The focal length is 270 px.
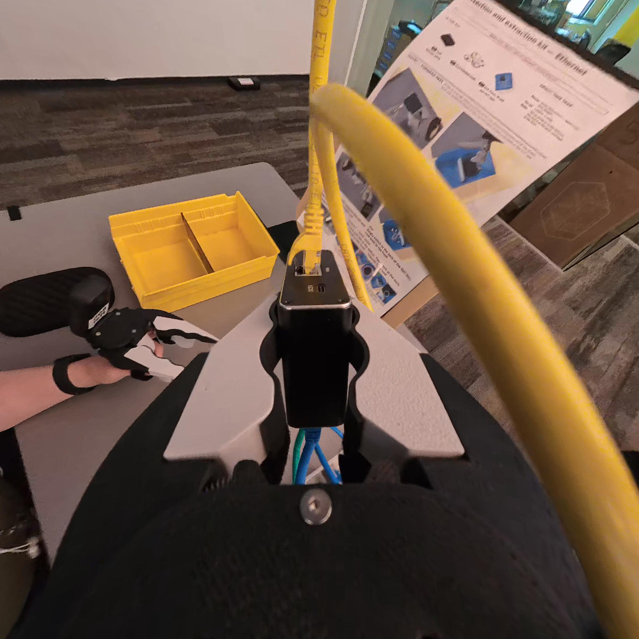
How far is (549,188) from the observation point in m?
2.055

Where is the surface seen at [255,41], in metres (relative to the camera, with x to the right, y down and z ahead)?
(-0.591, -2.536, 2.451)

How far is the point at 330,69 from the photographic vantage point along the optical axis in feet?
9.467

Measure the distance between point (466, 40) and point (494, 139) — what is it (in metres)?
0.154

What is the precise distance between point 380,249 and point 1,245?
0.793m

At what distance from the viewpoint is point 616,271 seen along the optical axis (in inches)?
94.48

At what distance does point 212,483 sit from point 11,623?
0.704 meters

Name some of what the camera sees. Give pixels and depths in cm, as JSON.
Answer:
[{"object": "small black metal switch", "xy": [313, 360], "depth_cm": 10.8}, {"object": "grey table", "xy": [69, 238], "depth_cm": 61.3}]

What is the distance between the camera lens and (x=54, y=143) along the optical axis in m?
1.710

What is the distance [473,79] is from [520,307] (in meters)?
0.500

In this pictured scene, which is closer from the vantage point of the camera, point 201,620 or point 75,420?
point 201,620

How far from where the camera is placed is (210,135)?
2.114 meters

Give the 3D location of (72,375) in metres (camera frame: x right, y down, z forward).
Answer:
(-0.379, 0.085, 0.411)

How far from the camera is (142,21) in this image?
197.7 centimetres

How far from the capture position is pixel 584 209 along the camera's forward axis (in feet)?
6.388

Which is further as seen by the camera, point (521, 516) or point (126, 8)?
point (126, 8)

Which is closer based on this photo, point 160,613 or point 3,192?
point 160,613

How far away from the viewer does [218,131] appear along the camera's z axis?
7.085 feet
